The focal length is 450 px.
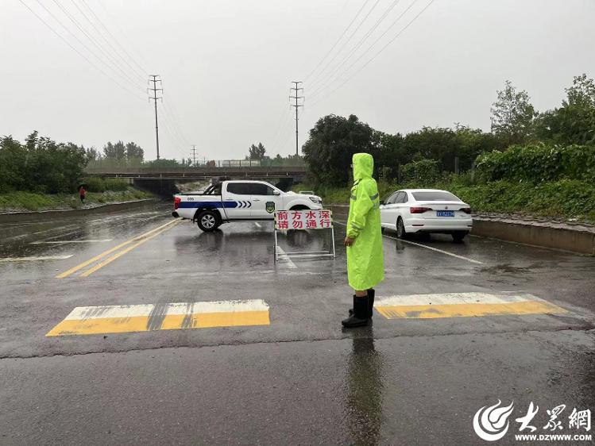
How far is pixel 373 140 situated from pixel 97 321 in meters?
37.4

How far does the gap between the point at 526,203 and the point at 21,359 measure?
47.0 feet

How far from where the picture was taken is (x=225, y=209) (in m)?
15.7

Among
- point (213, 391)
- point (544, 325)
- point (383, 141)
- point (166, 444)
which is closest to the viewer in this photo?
point (166, 444)

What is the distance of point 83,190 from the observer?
33.4 metres

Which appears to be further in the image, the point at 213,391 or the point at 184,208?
the point at 184,208

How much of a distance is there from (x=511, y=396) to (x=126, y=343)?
342cm

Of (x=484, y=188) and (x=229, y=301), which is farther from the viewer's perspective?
(x=484, y=188)

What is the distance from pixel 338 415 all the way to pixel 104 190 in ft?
151

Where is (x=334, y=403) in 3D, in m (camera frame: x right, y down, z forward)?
(0.26, 1.28, 3.19)

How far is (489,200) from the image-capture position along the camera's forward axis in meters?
16.1

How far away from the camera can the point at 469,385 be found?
3.46 m

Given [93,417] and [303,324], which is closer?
[93,417]

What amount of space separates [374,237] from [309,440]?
2.58m

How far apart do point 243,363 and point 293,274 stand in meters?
3.94

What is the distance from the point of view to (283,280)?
7266 mm

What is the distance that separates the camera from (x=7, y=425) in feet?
9.60

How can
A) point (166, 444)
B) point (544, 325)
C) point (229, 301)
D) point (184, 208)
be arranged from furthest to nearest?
point (184, 208) > point (229, 301) > point (544, 325) > point (166, 444)

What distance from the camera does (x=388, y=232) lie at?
1543 cm

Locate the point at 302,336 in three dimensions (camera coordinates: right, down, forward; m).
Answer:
(0.05, 1.15, 4.55)

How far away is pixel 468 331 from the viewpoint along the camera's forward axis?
468 centimetres

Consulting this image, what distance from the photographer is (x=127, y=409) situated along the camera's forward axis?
10.3 ft

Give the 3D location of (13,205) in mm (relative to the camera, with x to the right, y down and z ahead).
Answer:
(-16378, -983, 25968)
